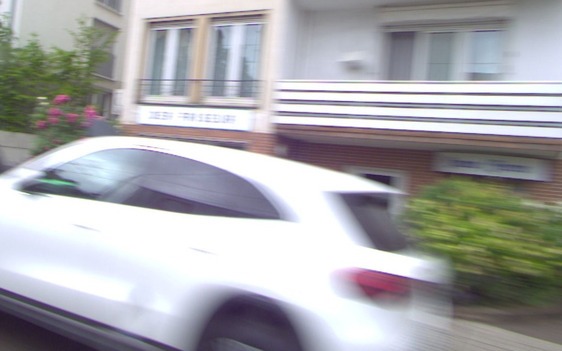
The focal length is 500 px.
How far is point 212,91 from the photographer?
36.5ft

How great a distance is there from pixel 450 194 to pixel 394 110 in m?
2.24

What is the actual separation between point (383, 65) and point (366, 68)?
13.6 inches

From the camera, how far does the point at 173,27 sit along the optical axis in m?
11.4

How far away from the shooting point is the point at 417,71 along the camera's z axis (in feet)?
34.3

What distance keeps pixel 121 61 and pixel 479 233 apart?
745 inches

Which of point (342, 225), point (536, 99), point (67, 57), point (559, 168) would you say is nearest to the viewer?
point (342, 225)

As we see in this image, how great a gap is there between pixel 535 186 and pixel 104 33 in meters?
14.0

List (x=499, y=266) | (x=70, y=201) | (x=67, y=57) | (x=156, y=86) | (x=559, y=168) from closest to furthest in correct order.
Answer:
(x=70, y=201) → (x=499, y=266) → (x=559, y=168) → (x=156, y=86) → (x=67, y=57)

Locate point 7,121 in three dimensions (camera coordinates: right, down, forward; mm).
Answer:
(-8866, -1679, 15540)

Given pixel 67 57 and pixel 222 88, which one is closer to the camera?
pixel 222 88

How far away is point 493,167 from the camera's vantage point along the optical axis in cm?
898

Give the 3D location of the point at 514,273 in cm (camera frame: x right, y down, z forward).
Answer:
(279, 113, 641)

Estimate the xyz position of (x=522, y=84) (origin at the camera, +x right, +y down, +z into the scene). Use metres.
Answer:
(3.80, -1.40, 8.28)

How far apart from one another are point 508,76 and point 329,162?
3645mm

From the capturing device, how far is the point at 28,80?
17.0m

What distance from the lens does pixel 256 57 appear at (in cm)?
1073

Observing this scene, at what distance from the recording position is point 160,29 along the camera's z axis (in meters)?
11.5

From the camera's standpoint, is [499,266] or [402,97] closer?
[499,266]

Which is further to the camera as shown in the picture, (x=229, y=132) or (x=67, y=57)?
(x=67, y=57)

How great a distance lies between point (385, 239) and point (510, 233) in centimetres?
340

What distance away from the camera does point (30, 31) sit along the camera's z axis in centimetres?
1696

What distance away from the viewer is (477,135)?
8.51 m
